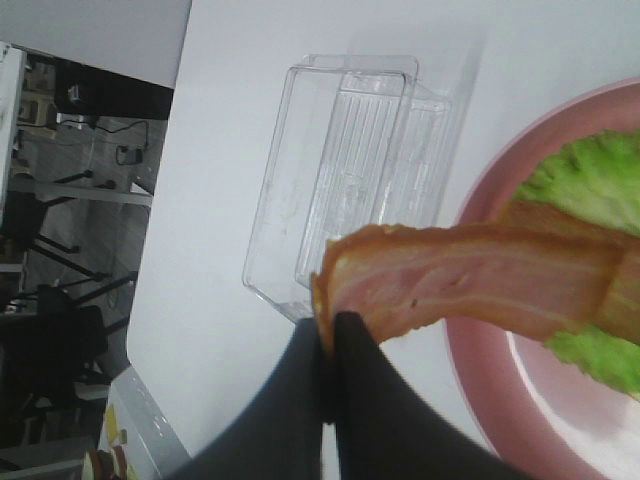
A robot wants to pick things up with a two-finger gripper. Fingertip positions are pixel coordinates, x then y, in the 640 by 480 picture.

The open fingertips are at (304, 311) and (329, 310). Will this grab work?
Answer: No

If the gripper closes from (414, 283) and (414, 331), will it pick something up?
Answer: No

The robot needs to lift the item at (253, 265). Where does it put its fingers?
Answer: [[340, 97], [346, 50]]

